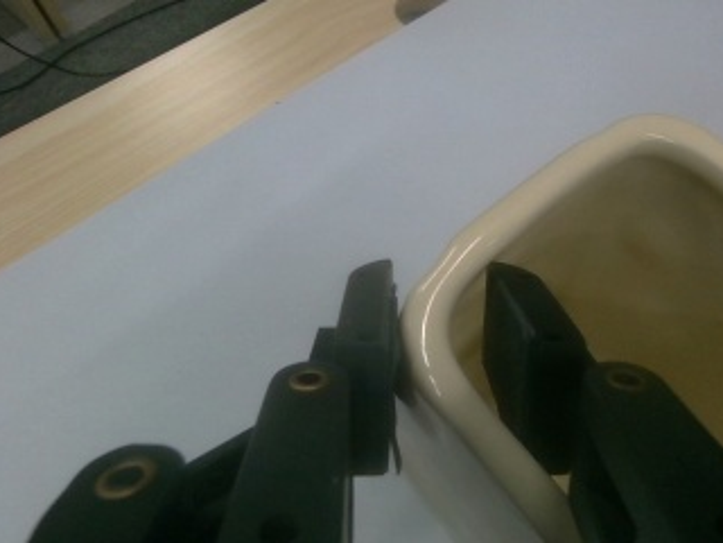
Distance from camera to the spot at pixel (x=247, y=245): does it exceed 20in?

no

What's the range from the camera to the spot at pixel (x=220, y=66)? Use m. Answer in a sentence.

Seen from the camera, the spot at pixel (x=220, y=66) lies at a depth of 0.34m.

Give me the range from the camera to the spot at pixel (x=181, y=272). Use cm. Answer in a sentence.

From the viewpoint of this photo, the spot at pixel (x=181, y=272) is 24cm away.

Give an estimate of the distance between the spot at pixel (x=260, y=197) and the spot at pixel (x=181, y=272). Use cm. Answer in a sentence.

The spot at pixel (x=181, y=272) lies at a distance from the spot at pixel (x=260, y=197) of about 6cm.

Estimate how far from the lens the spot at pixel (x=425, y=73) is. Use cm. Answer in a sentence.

In camera coordinates, the spot at pixel (x=425, y=73) has a depth of 30cm.

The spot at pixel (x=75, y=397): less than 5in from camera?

no

